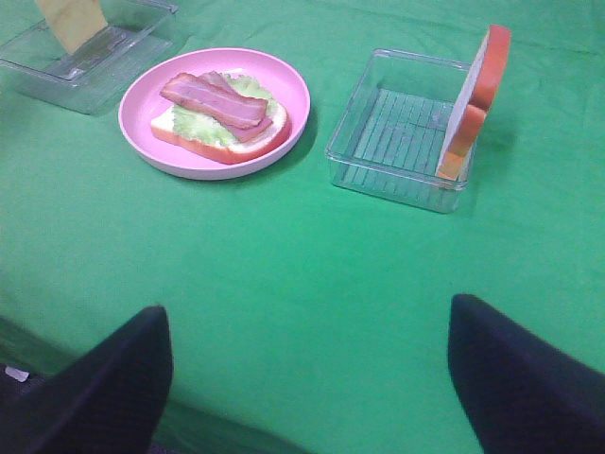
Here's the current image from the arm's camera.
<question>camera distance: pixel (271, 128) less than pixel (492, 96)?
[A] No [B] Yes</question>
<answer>A</answer>
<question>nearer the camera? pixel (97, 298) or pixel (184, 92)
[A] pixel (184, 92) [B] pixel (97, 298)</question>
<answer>B</answer>
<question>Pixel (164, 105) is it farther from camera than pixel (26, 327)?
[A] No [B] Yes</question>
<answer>B</answer>
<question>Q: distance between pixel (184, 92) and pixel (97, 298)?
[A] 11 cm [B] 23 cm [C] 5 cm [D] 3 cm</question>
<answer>B</answer>
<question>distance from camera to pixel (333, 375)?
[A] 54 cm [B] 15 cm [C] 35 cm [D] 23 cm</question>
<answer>C</answer>
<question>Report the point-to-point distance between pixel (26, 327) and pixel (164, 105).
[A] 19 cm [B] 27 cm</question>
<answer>B</answer>
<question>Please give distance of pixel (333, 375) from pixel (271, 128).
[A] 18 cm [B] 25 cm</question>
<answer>B</answer>
